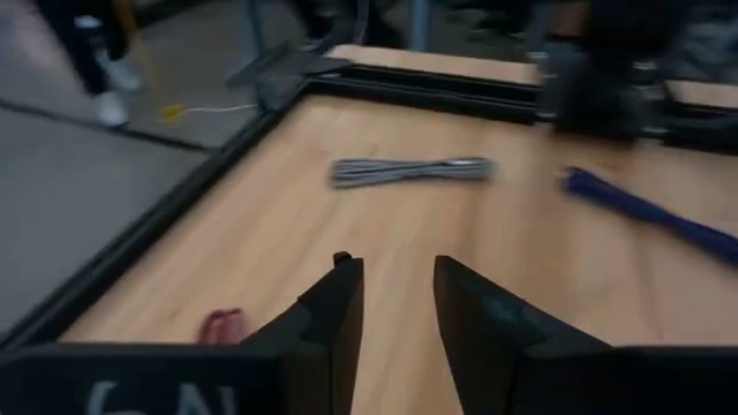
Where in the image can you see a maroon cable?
(224, 326)

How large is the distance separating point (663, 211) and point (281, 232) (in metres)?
0.320

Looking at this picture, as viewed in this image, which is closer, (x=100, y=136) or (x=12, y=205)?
(x=12, y=205)

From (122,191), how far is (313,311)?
1972mm

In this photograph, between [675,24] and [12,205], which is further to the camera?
[12,205]

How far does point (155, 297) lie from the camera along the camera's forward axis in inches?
10.81

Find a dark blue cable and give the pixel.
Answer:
[653, 212]

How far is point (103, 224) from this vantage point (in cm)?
154.1

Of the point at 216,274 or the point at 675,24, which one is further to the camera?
the point at 675,24

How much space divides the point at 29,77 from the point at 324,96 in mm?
3280

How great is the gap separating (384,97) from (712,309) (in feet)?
1.222

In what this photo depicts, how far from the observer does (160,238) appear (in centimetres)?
31.9

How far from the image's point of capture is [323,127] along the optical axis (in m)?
0.438

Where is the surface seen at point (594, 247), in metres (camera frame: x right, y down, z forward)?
(0.177, 0.029, 0.295)

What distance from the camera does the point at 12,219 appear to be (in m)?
1.577

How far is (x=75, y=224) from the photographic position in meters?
1.546

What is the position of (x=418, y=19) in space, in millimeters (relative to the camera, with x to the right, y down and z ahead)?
(250, -1037, 2005)

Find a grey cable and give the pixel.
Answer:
(409, 171)

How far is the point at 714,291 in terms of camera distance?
0.862 ft

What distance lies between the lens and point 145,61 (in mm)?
2724
